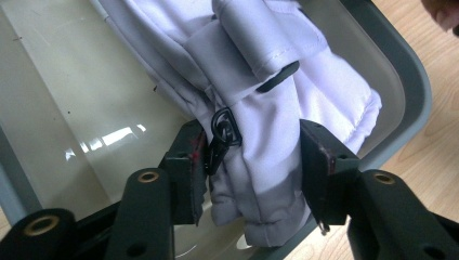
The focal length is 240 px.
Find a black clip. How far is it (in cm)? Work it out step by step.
Pixel: (226, 138)
Endpoints: (213, 140), (241, 144)
Apparent size = √((241 − 213)² + (144 − 140)²) = 28 px
Actual size ≈ 1.0 cm
Distance = focal length × actual size ÷ apparent size = 240 × 1.0 ÷ 28 = 8.6 cm
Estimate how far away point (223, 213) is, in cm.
9.2
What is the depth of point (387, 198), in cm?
6.1
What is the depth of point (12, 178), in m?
0.078
